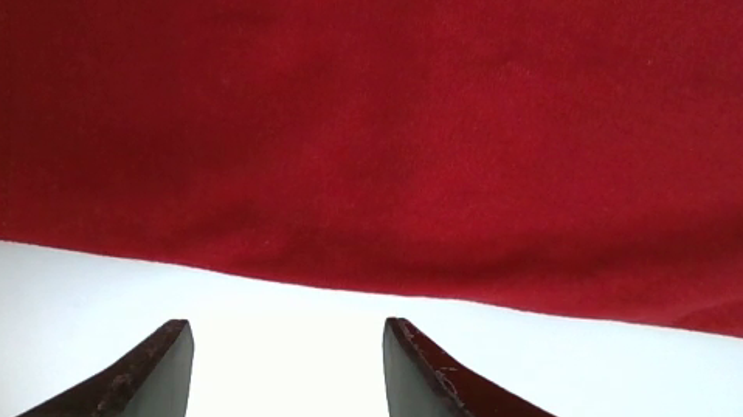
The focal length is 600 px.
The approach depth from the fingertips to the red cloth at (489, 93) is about 55 millimeters.
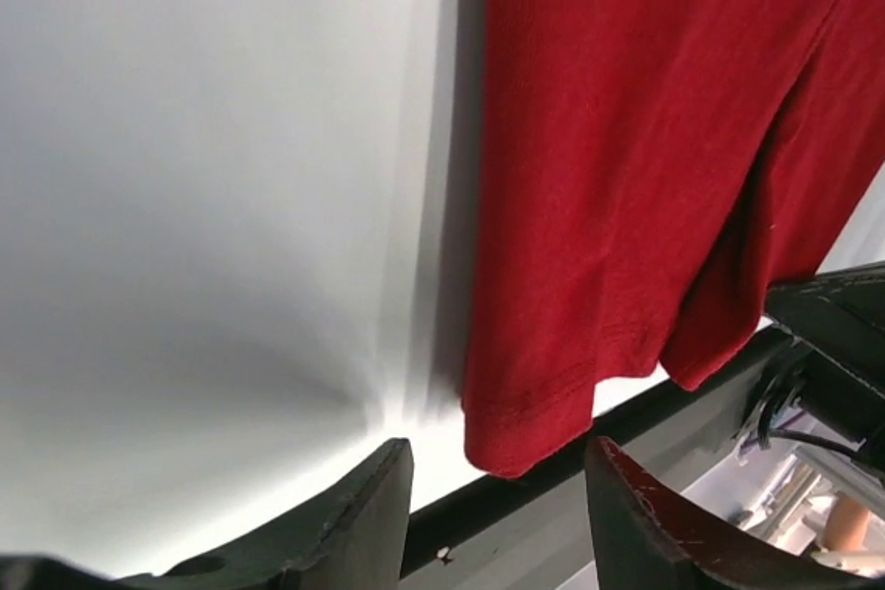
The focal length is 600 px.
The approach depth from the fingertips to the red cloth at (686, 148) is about 70 millimeters.
